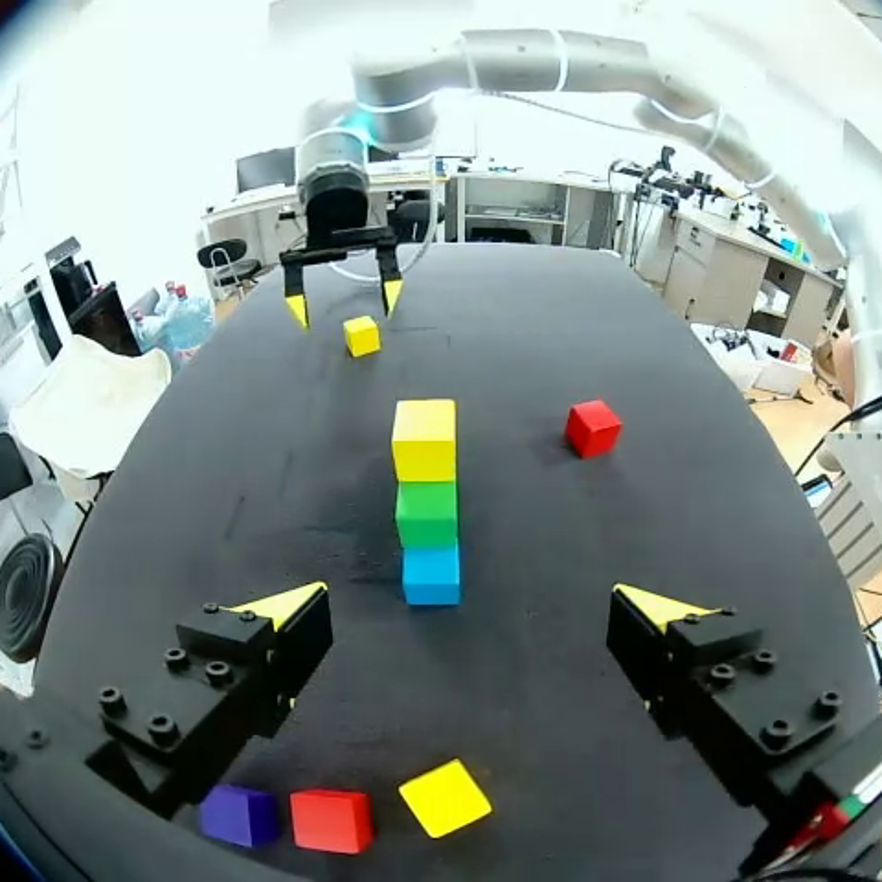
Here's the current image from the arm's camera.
Since the red cube at <590, 430> won't move, the yellow cube at <423, 423> must go to the right in the image to meet it.
The horizontal direction the green cube at <427, 506> must move in the image to reach the red cube at <590, 430> is right.
